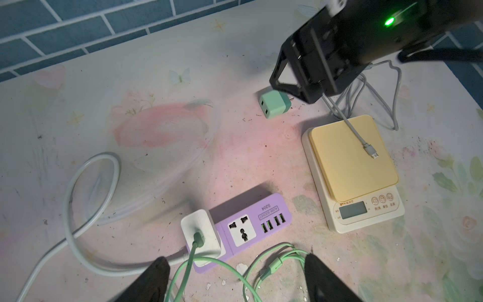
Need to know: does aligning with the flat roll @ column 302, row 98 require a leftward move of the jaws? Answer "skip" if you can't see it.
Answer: skip
